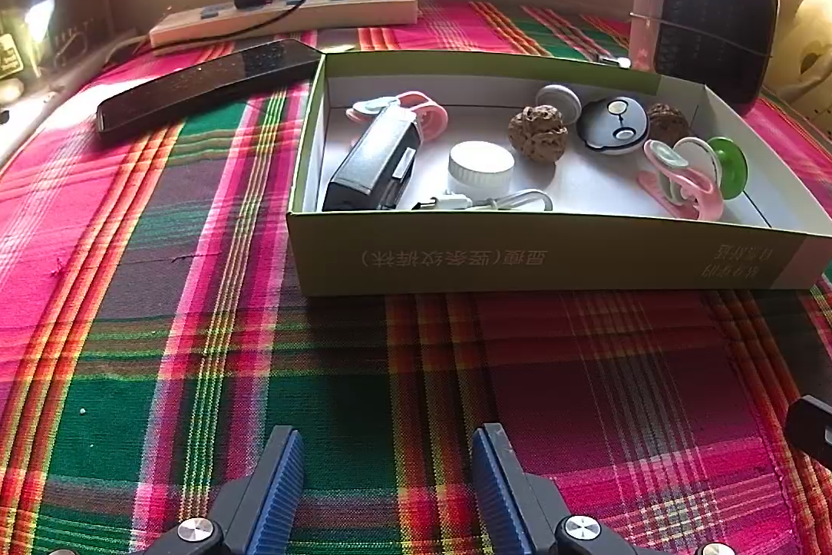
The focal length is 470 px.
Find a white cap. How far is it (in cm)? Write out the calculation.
Pixel: (482, 169)
Endpoints: (448, 170), (512, 170)
Apparent size = 512 − 448 = 64 px
Actual size ≈ 2.5 cm
Distance = focal length × actual size ÷ apparent size = 470 × 2.5 ÷ 64 = 18.4 cm
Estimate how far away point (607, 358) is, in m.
0.14
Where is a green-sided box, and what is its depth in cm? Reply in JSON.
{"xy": [776, 238], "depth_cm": 13.6}
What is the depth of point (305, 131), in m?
0.17
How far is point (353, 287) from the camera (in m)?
0.15
